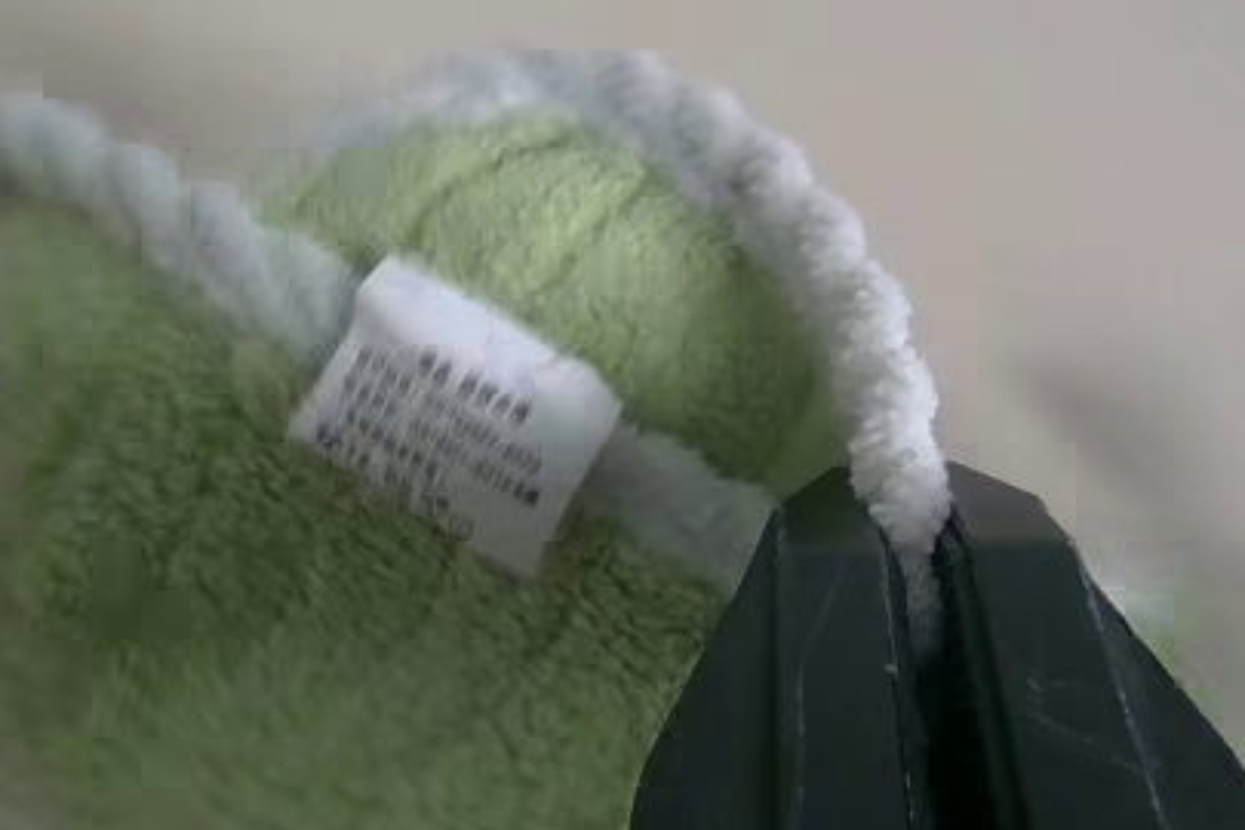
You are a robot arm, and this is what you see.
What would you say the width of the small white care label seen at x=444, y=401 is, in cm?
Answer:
2.3 centimeters
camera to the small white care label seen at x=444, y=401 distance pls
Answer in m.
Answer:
0.102 meters
